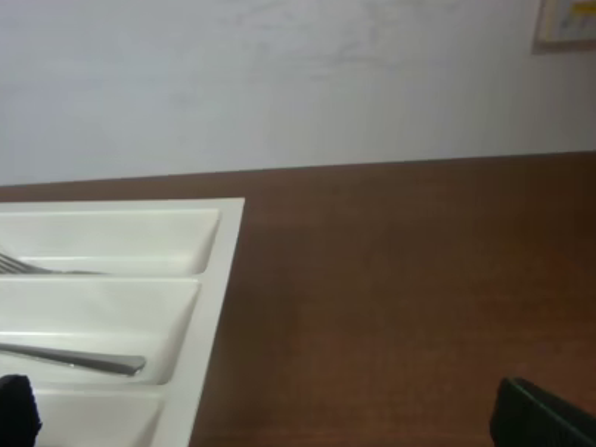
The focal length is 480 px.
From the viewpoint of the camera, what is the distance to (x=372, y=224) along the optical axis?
1.642ft

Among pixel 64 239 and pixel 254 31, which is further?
pixel 254 31

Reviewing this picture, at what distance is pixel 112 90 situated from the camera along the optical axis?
0.551 m

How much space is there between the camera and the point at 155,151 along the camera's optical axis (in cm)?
59.3

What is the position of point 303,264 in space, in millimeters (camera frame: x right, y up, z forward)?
(4, -38, 441)

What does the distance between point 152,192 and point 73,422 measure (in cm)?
36.1

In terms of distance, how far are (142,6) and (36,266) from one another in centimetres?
29.8

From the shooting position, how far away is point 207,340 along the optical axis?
284 mm

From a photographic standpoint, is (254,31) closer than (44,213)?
No

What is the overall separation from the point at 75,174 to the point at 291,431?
461 mm

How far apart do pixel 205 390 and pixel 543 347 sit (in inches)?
9.32

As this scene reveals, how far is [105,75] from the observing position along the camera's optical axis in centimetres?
54.1

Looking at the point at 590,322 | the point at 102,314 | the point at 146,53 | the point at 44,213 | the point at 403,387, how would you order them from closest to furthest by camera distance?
the point at 403,387 → the point at 102,314 → the point at 590,322 → the point at 44,213 → the point at 146,53

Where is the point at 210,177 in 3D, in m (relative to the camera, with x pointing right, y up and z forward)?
(-0.113, 0.059, 0.607)

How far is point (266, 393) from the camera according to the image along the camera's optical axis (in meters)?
0.314

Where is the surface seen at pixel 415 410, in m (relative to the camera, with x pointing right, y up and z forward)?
(0.072, -0.116, 0.302)

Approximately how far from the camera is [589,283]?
1.347 feet

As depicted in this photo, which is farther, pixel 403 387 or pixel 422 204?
pixel 422 204

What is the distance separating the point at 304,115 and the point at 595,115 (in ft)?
1.183

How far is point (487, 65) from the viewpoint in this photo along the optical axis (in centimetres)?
57.7

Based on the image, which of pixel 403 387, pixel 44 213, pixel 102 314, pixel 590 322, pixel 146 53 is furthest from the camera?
pixel 146 53

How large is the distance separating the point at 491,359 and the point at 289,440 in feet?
0.500

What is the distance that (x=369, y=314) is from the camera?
379 millimetres
